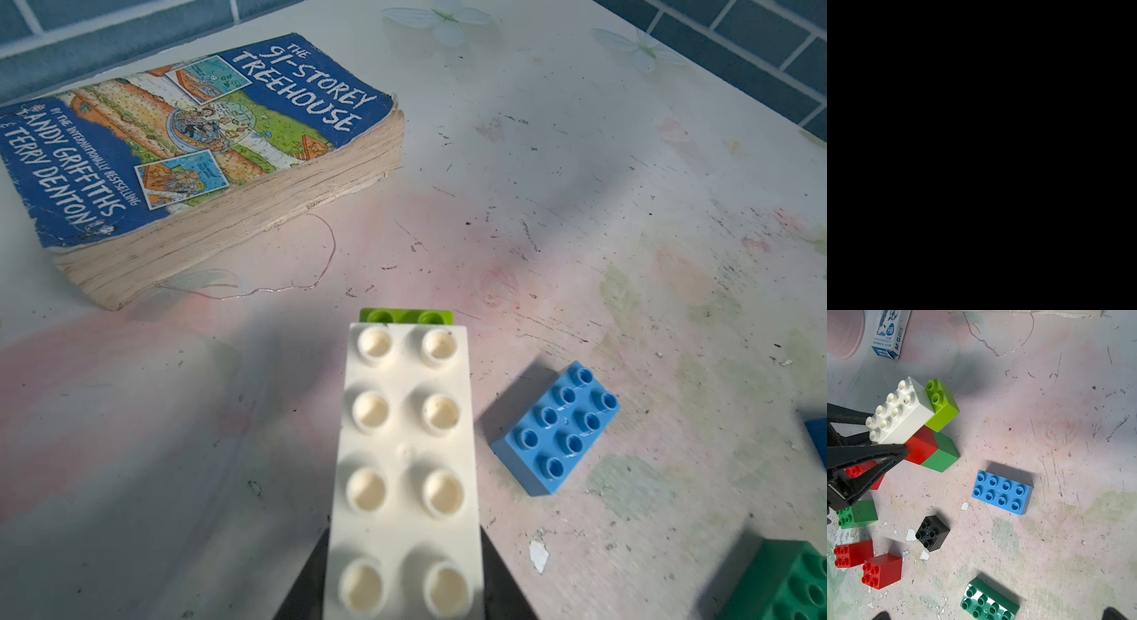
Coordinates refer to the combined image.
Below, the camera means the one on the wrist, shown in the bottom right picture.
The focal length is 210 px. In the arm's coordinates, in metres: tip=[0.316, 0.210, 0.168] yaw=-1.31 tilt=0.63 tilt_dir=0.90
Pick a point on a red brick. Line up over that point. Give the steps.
Red brick: pixel (919, 444)
Going straight down, the gripper lands at: (1049, 549)
Error right in the picture ≈ -0.119 m
Error up in the picture ≈ 0.104 m
Picture right, in the arm's axes = (cos(yaw), sin(yaw)) = (cos(-1.31), sin(-1.31)) = (0.258, -0.966)
Picture up, in the arm's axes = (-sin(yaw), cos(yaw)) = (0.966, 0.258)
Move = error right × picture right + error up × picture up = -0.119 × (0.258, -0.966) + 0.104 × (0.966, 0.258) = (0.070, 0.142) m
New position = tip + move = (0.316, 0.210) + (0.070, 0.142) = (0.386, 0.352) m
Length of the move = √(0.070² + 0.142²) = 0.158 m
Lined up before the move (within 0.02 m)? 0.158 ≥ 0.02, so no
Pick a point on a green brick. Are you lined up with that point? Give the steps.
Green brick: pixel (943, 454)
Going straight down, the gripper lands at: (1049, 549)
Error right in the picture ≈ -0.118 m
Error up in the picture ≈ 0.102 m
Picture right, in the arm's axes = (cos(yaw), sin(yaw)) = (cos(-1.31), sin(-1.31)) = (0.258, -0.966)
Picture up, in the arm's axes = (-sin(yaw), cos(yaw)) = (0.966, 0.258)
Move = error right × picture right + error up × picture up = -0.118 × (0.258, -0.966) + 0.102 × (0.966, 0.258) = (0.068, 0.140) m
New position = tip + move = (0.316, 0.210) + (0.068, 0.140) = (0.384, 0.350) m
Length of the move = √(0.068² + 0.140²) = 0.156 m
Lined up (within 0.02 m)? 0.156 ≥ 0.02, so no
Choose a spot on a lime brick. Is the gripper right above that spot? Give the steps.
Lime brick: pixel (943, 405)
Going straight down, the gripper lands at: (1049, 549)
Error right in the picture ≈ -0.078 m
Error up in the picture ≈ 0.130 m
Picture right, in the arm's axes = (cos(yaw), sin(yaw)) = (cos(-1.31), sin(-1.31)) = (0.258, -0.966)
Picture up, in the arm's axes = (-sin(yaw), cos(yaw)) = (0.966, 0.258)
Move = error right × picture right + error up × picture up = -0.078 × (0.258, -0.966) + 0.130 × (0.966, 0.258) = (0.105, 0.109) m
New position = tip + move = (0.316, 0.210) + (0.105, 0.109) = (0.421, 0.319) m
Length of the move = √(0.105² + 0.109²) = 0.151 m
Lined up (within 0.02 m)? 0.151 ≥ 0.02, so no
